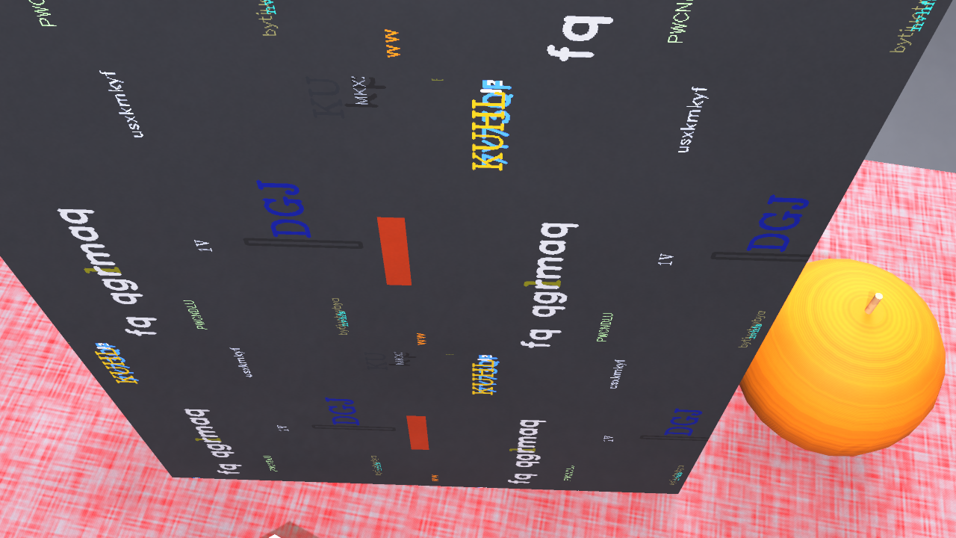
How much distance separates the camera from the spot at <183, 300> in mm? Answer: 244 mm
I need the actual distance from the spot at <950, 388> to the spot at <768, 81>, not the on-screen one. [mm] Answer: 269 mm
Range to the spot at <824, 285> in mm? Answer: 332 mm
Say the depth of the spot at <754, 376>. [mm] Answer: 340 mm
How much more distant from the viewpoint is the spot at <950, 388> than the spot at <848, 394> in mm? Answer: 65 mm
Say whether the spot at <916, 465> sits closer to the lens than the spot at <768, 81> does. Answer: no
